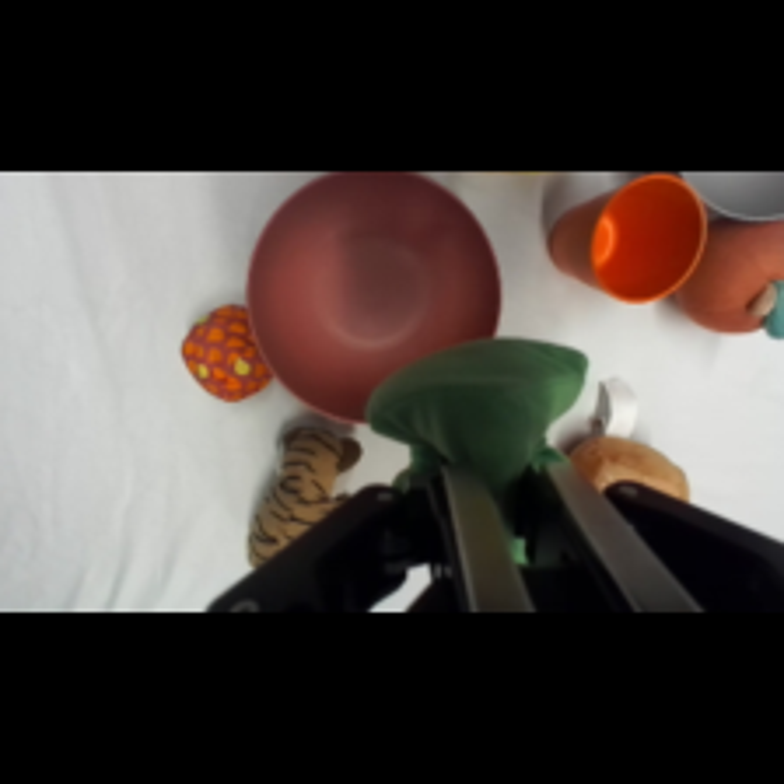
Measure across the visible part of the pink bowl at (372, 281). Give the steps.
Physical size ≈ 16.7 cm
Edge pixels: (263, 349), (468, 214)
Size in the image = √((468 − 263)² + (349 − 214)²) = 245 px
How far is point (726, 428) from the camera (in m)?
0.426
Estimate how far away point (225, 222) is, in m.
0.318
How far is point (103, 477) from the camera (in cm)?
37.2
